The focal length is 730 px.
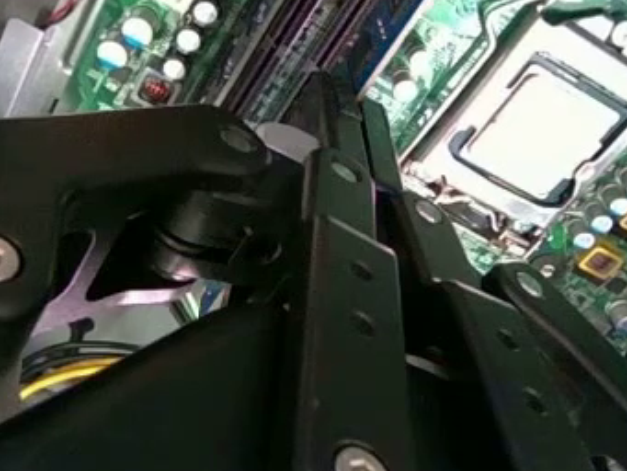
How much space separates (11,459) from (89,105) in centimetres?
15.6

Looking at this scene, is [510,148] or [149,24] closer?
[149,24]

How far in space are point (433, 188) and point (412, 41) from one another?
0.149 feet

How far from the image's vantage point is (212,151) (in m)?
0.110

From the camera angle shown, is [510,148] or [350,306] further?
[510,148]

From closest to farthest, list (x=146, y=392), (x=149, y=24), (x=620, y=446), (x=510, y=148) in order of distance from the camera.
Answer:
1. (x=146, y=392)
2. (x=620, y=446)
3. (x=149, y=24)
4. (x=510, y=148)

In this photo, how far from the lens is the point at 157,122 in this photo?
108 mm

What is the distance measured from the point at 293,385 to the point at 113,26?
0.450 feet

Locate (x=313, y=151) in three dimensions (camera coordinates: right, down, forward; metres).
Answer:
(0.000, -0.015, 0.126)

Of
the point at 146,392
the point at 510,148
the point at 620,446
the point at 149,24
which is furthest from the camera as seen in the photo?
the point at 510,148

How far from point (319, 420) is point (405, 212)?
0.064m

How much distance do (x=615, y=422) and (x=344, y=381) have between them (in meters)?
0.050

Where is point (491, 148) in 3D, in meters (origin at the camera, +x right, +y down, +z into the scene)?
(0.049, -0.024, 0.203)

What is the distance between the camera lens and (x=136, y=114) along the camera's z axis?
107mm

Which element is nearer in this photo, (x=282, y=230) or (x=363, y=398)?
(x=363, y=398)

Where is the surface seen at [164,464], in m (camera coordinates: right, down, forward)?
(-0.014, 0.021, 0.068)

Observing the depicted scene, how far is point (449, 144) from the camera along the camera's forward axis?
0.666 ft

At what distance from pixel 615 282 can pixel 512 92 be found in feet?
0.270

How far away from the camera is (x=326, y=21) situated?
0.181 meters

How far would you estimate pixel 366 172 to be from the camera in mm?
130

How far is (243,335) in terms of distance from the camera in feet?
0.288

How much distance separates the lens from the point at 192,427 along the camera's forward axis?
0.240ft

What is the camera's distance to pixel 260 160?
11.5 centimetres
